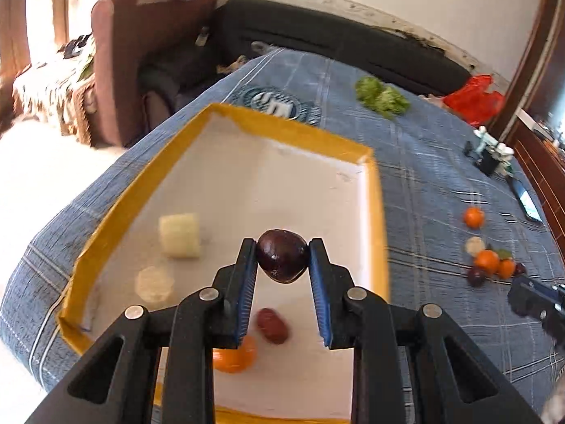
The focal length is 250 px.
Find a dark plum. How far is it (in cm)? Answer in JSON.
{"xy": [283, 255], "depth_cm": 10.4}
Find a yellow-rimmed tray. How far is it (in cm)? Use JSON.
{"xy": [378, 192], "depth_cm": 25.3}
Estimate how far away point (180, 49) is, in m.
1.199
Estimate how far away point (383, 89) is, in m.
0.550
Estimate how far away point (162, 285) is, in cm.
14.7
